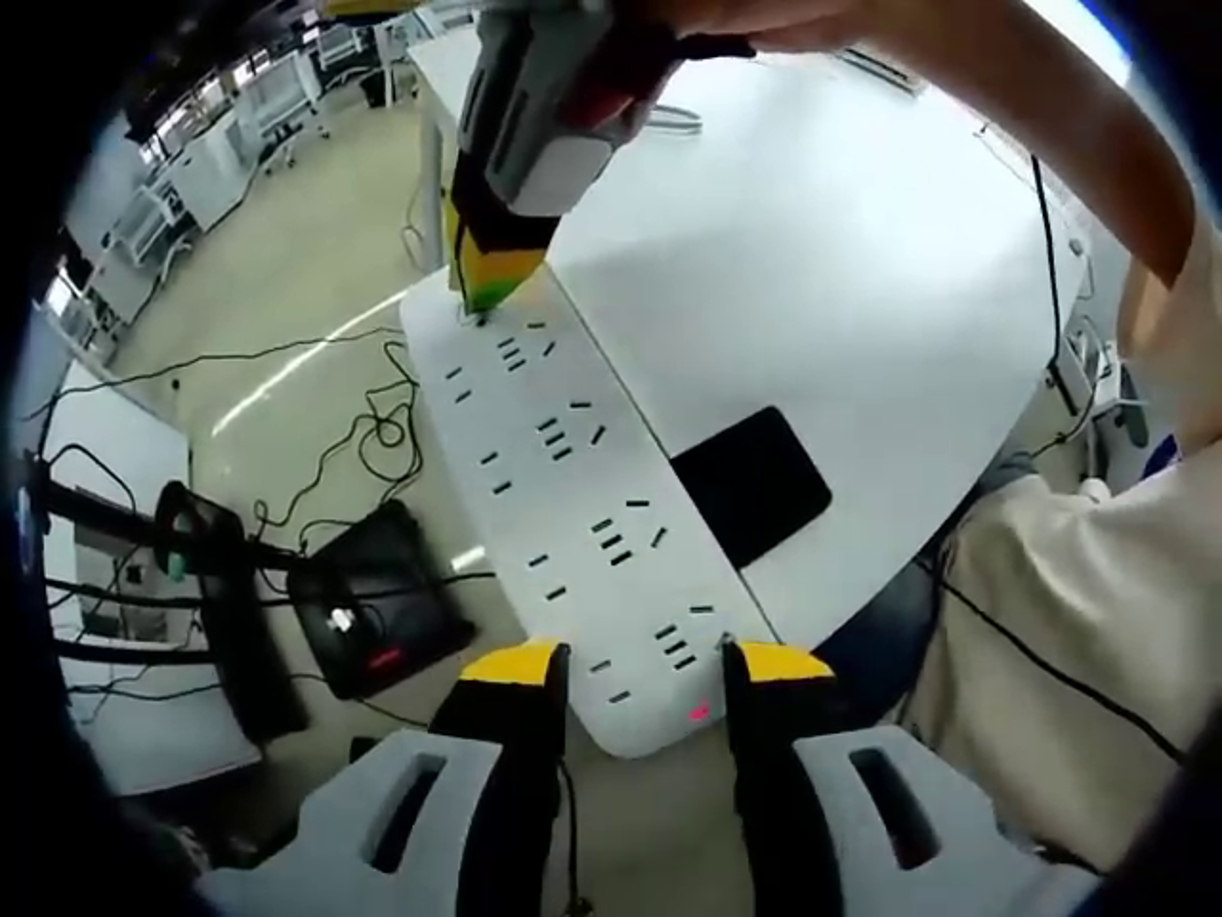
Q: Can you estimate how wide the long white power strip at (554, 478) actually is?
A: I'd say 7.0 cm.
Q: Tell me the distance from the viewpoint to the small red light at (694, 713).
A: Approximately 11.6 cm.
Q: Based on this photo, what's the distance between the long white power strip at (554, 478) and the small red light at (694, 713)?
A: Estimated: 9.6 cm.
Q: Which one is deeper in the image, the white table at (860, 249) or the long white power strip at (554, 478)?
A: It would be the white table.
